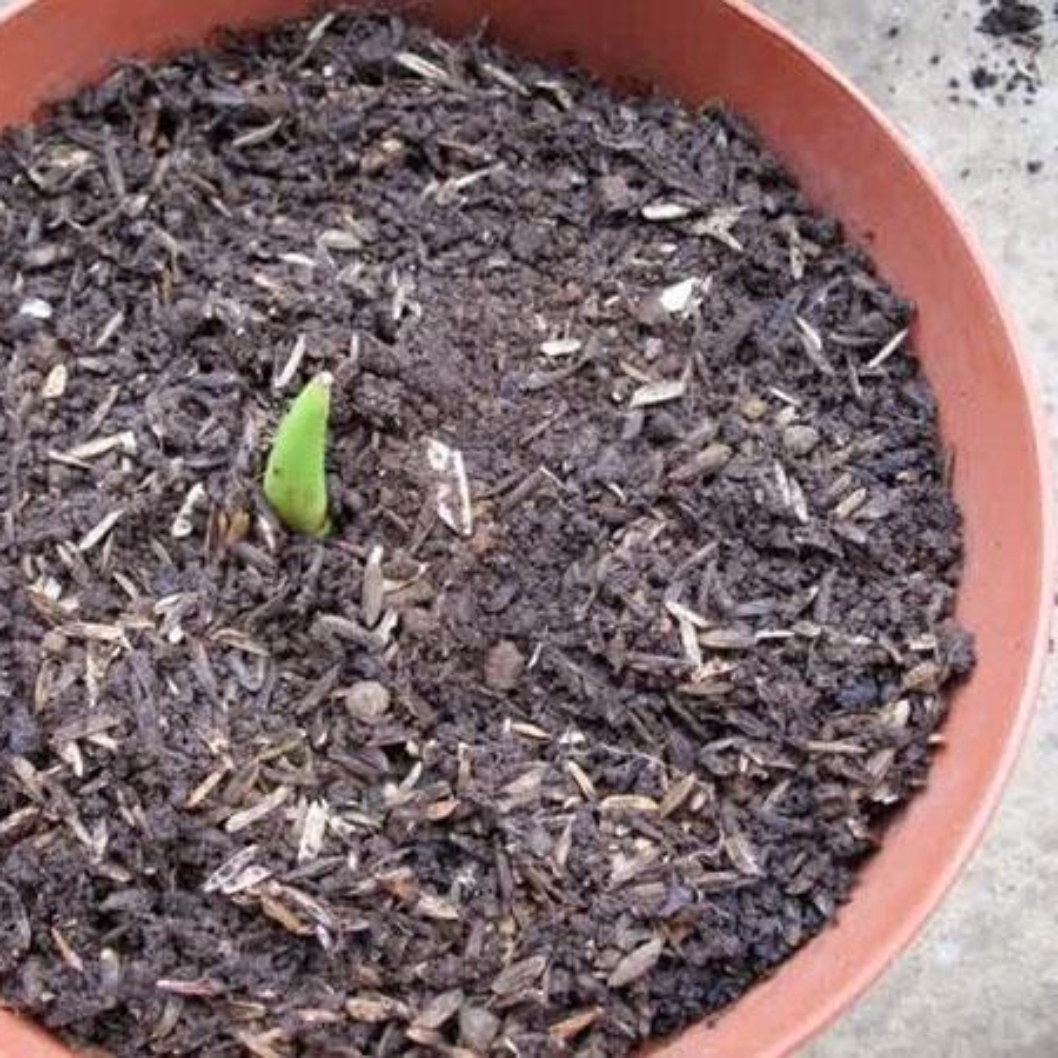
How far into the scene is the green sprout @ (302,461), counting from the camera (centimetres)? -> 44.5 centimetres
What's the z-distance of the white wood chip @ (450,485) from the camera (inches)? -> 18.3 inches
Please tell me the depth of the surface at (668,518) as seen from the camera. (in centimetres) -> 47.2 centimetres
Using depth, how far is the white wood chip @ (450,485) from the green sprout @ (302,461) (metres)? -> 0.030 metres
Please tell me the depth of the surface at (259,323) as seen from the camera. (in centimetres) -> 47.5 centimetres
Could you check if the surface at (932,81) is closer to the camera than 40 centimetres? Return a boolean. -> false
